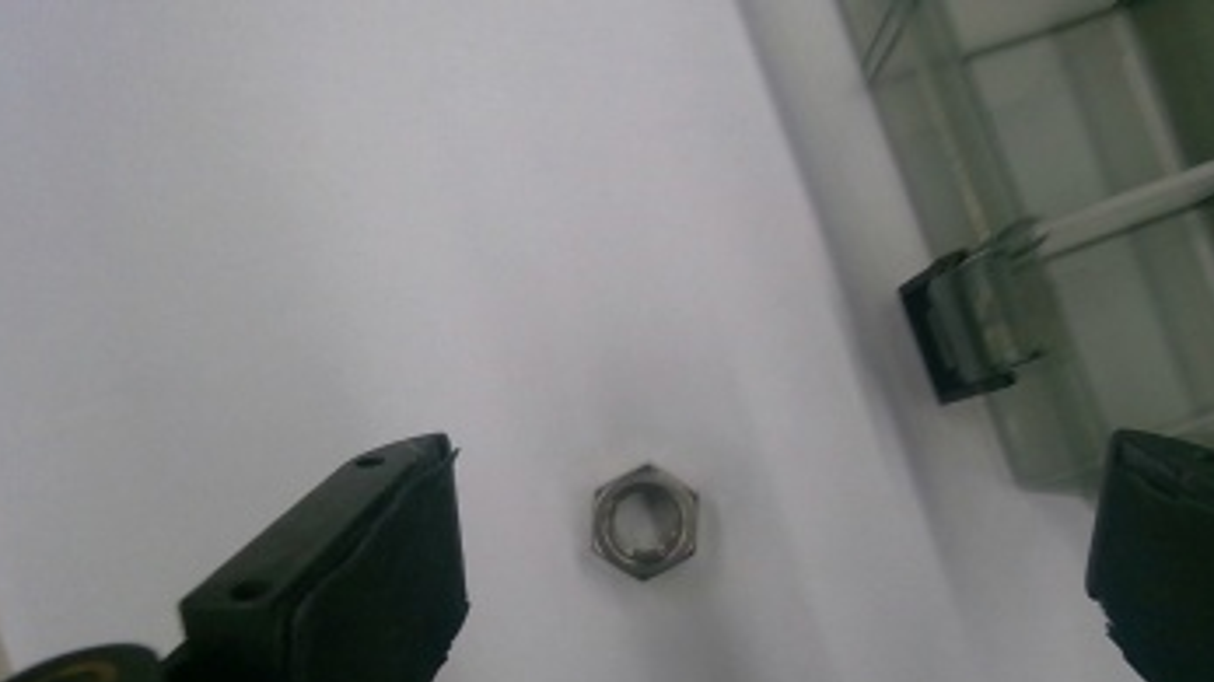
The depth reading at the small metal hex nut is 15.1cm.
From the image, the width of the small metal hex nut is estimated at 2.1cm.
